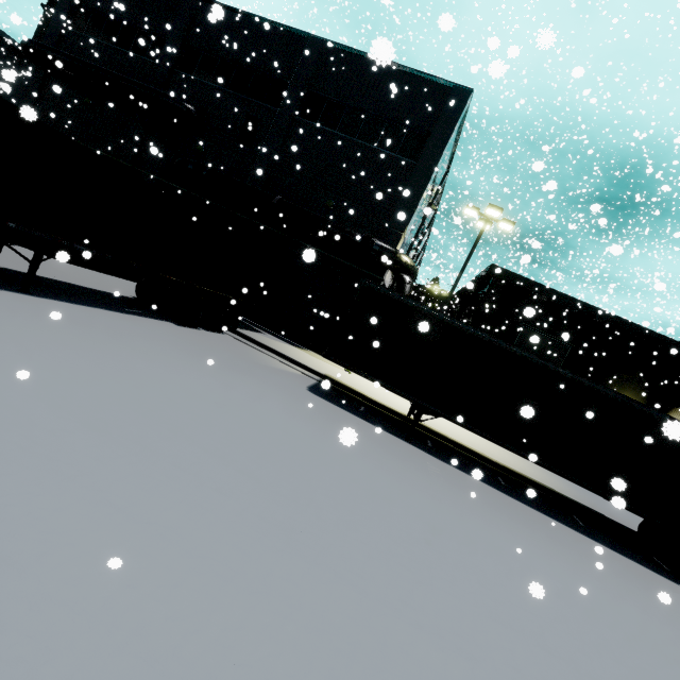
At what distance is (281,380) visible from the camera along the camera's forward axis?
10.6 metres

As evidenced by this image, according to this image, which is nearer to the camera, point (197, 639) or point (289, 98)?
point (197, 639)

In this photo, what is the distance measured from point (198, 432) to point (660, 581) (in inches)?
475

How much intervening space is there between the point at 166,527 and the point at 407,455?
6.99 m

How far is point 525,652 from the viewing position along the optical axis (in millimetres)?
4051

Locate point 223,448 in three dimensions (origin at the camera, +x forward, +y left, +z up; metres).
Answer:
(5.32, 1.82, -1.70)

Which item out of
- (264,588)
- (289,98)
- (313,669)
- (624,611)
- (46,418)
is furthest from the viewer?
(289,98)

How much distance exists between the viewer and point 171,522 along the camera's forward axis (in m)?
3.51

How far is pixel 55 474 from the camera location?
344 centimetres

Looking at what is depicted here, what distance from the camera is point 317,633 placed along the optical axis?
3.06 meters

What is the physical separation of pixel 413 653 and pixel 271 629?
1.49m

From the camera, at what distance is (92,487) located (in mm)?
3494

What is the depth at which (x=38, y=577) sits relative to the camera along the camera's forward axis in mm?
2492

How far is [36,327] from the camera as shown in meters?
6.42

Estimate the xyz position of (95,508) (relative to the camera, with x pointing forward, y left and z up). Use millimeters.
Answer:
(3271, 2356, -1620)

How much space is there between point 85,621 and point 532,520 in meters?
9.80

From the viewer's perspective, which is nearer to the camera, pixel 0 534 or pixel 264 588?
pixel 0 534

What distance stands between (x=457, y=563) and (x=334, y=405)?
602 cm

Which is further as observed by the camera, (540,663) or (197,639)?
(540,663)

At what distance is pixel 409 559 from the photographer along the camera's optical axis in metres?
4.77

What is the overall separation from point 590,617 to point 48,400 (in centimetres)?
879

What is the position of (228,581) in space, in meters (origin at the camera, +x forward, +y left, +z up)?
(3.18, 1.04, -2.26)

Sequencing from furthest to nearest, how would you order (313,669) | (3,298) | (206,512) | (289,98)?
(289,98) → (3,298) → (206,512) → (313,669)
